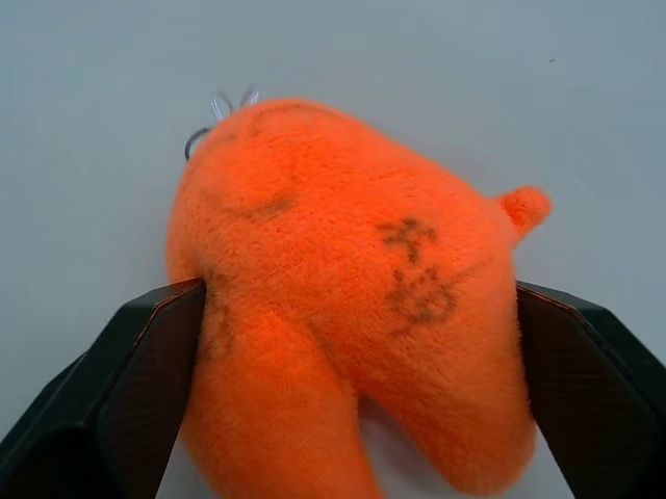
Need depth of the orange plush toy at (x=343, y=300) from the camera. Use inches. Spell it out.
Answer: three inches
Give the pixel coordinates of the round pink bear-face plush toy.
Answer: not in frame
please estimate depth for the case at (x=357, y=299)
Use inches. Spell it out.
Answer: not in frame
